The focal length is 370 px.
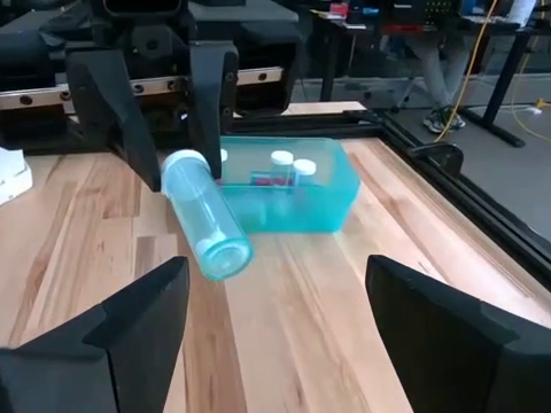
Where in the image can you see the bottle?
(207, 220)

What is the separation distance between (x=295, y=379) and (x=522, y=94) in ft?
13.817

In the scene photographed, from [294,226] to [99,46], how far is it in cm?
28.3

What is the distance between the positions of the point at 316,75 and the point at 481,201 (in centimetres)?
297.7

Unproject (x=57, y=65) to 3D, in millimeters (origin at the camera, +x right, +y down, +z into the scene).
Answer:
(-112, -73, 182)

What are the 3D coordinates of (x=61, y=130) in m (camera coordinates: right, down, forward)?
(-0.122, -0.043, 0.201)

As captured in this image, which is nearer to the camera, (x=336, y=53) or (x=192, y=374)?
(x=192, y=374)

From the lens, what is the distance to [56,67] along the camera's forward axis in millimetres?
182

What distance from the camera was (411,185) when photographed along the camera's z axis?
0.534 m

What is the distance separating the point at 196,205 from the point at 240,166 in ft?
1.101

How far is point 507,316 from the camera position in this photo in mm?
71

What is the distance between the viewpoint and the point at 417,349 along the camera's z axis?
82mm

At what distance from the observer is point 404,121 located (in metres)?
3.097

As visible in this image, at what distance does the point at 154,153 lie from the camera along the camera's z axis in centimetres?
17.0

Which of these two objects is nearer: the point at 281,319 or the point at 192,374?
the point at 192,374

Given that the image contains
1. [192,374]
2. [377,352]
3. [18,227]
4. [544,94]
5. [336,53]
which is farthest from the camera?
[544,94]

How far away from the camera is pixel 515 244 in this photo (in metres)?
0.419

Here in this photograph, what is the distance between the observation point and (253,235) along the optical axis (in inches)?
16.44
